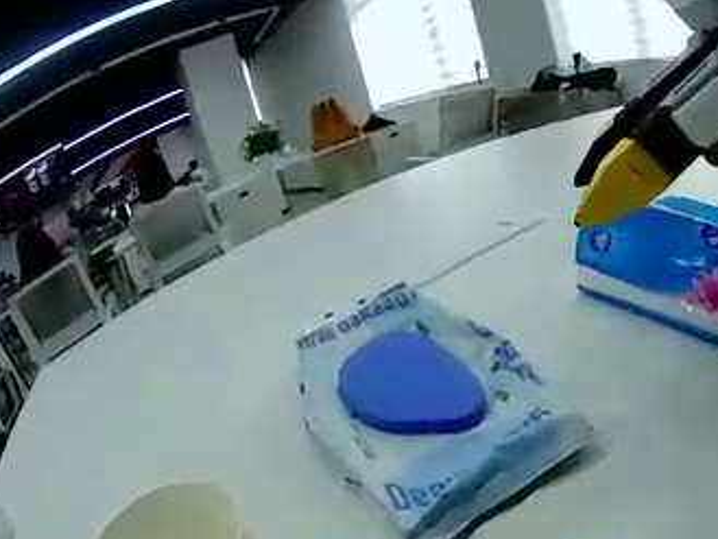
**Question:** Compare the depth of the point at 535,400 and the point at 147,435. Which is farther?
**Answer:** the point at 147,435

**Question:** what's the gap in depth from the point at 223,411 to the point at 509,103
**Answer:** approx. 231.6 centimeters

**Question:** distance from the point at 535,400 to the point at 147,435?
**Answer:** approx. 33.3 centimeters

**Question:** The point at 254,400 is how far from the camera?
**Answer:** approx. 35.2 centimeters

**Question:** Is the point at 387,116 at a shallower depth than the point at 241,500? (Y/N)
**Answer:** N

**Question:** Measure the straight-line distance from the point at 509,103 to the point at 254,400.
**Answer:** approx. 277.2 centimeters

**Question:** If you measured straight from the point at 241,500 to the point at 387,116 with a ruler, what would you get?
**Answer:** approx. 428.0 centimeters

